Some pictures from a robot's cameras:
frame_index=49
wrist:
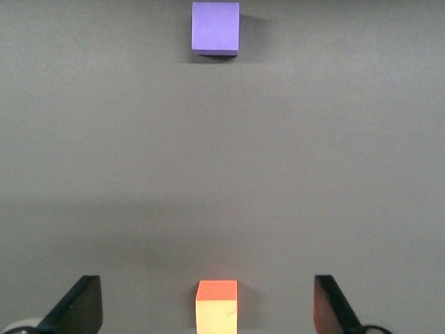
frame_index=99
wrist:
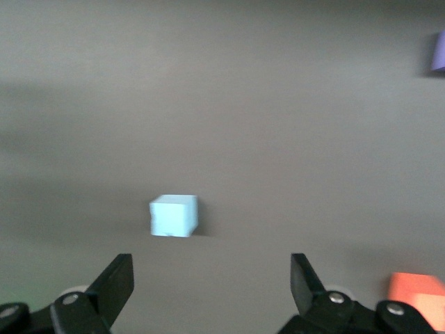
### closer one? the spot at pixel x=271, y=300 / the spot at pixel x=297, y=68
the spot at pixel x=297, y=68

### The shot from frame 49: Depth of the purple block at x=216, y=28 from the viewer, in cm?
46.9 centimeters

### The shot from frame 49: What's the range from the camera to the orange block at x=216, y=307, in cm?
53.8 centimeters

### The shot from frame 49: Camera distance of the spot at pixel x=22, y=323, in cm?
62.2 centimeters

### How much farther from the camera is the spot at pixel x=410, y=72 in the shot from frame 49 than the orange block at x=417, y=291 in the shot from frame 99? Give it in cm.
8.1 centimeters

